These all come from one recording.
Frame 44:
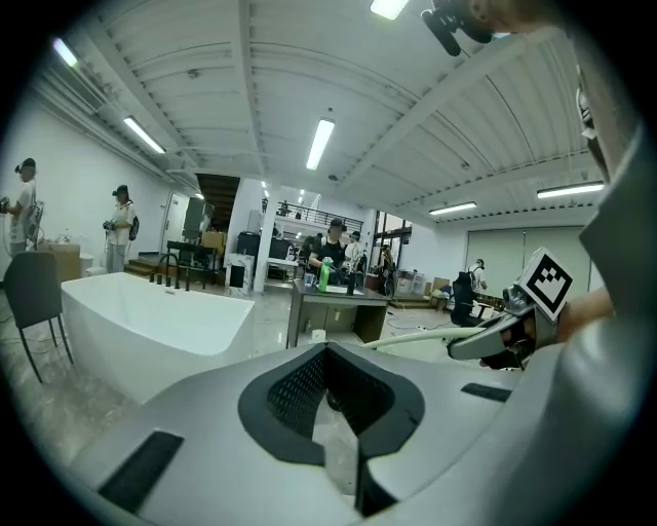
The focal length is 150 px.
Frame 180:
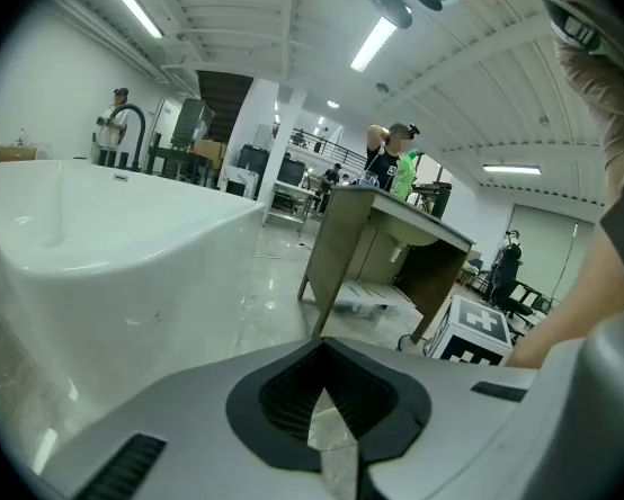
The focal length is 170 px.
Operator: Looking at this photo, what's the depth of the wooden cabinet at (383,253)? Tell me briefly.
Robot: 1.08 meters or so.
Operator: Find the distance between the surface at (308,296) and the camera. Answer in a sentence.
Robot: It's roughly 1.11 meters from the lens.
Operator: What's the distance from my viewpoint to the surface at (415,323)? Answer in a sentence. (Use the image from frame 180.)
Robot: The camera is 1.09 meters from the surface at (415,323).
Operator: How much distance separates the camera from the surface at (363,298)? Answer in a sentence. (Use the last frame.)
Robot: The camera is 0.87 meters from the surface at (363,298).
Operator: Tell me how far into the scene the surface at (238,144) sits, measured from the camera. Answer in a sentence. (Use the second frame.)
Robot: I'd say 2.57 meters.
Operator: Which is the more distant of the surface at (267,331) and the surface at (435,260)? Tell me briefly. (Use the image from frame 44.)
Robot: The surface at (435,260).
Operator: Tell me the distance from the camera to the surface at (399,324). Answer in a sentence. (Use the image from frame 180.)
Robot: That's 1.04 meters.
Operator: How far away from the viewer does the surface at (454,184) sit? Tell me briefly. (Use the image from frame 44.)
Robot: Estimated at 2.41 meters.
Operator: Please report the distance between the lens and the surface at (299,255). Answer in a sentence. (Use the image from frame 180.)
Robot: The camera is 1.78 meters from the surface at (299,255).
